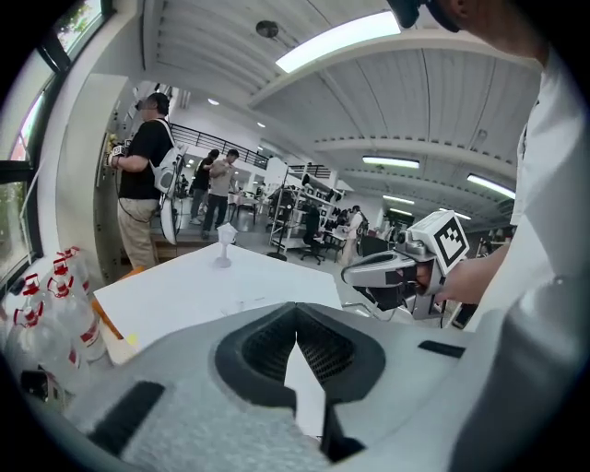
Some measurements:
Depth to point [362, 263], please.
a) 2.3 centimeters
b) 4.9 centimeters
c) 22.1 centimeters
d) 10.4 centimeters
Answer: c
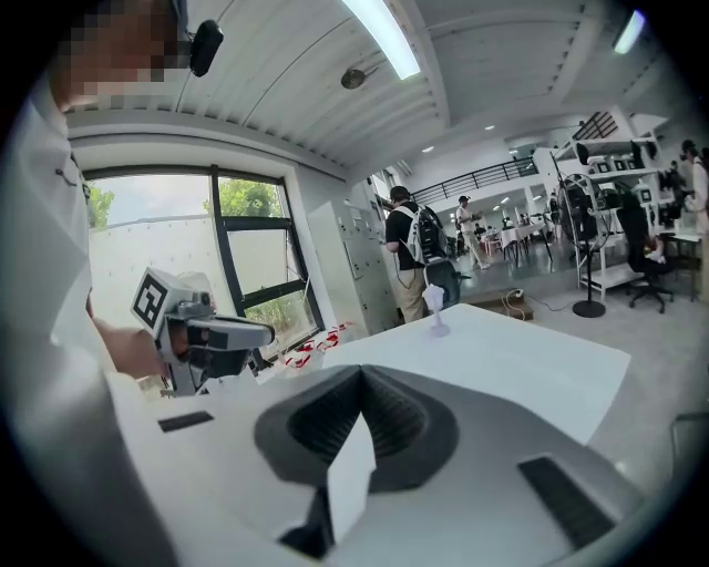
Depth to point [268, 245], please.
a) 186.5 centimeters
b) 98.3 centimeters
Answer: a
